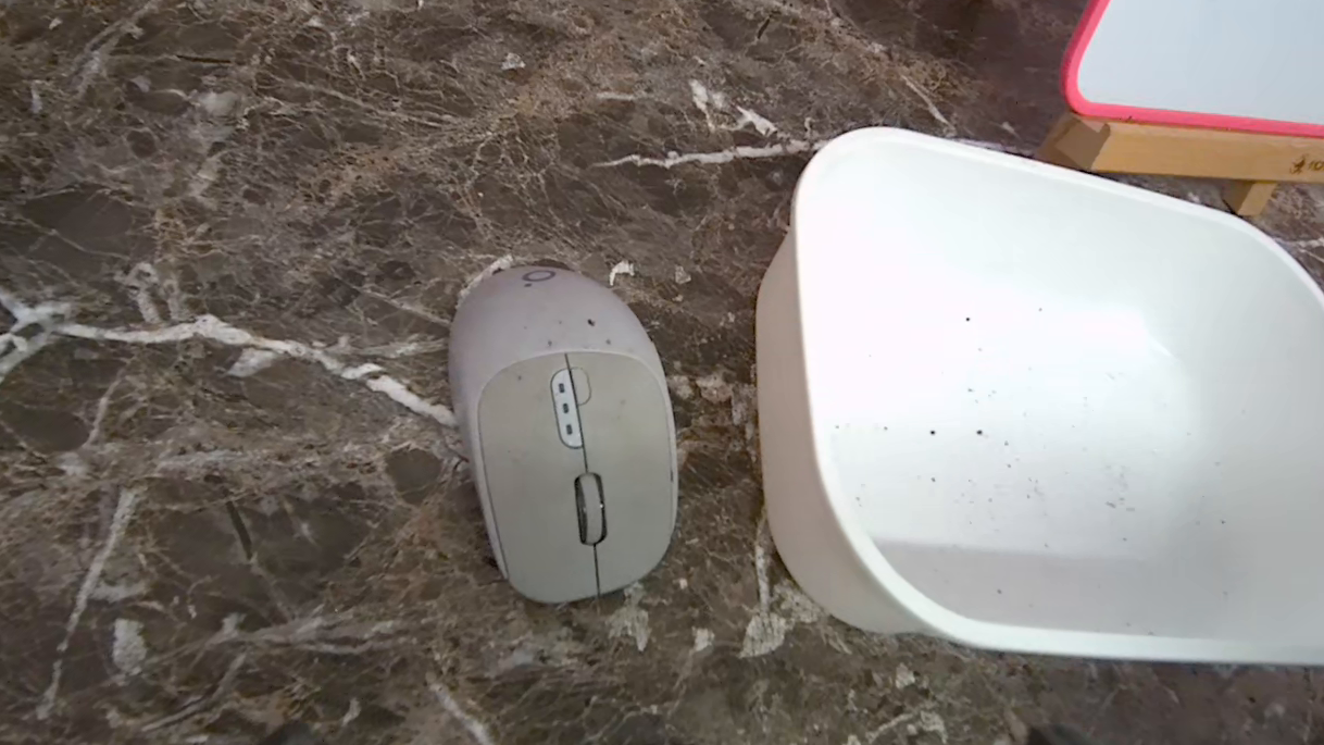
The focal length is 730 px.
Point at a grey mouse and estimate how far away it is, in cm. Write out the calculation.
Pixel: (551, 356)
Opposite edges: (526, 267), (611, 590)
Size in the image = √((611 − 526)² + (590 − 267)²) = 334 px
Real size ≈ 9.9 cm
Distance = focal length × real size ÷ size in the image = 730 × 9.9 ÷ 334 = 21.6 cm
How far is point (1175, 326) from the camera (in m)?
0.327
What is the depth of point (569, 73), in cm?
31.5
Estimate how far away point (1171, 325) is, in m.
0.328
